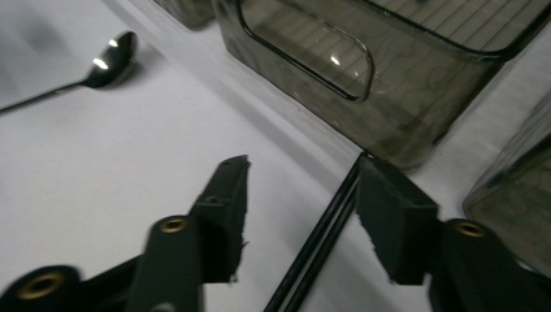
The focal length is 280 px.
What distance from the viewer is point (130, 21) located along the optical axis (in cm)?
23.1

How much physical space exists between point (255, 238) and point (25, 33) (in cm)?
26.9

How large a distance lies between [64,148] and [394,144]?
0.189 meters

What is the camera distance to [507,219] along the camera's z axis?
108mm

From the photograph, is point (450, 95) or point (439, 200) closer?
point (450, 95)

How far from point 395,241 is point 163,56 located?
0.650 feet

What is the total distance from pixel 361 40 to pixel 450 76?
0.032 meters

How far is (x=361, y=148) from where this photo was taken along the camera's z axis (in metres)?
0.148

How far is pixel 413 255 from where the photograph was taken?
0.227 ft

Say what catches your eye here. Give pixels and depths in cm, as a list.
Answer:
- chopsticks [319, 247]: 12.8 cm

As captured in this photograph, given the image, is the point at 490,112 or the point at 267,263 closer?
the point at 267,263

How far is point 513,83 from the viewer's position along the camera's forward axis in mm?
159

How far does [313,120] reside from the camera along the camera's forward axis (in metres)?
0.163

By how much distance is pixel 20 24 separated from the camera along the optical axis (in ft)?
0.808

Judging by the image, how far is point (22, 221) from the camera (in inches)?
5.98

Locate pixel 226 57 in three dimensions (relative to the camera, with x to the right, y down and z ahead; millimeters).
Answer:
(-34, -68, 196)

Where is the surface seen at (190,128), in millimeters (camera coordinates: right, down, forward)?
(-51, -17, 170)

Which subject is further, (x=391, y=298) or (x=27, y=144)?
(x=27, y=144)
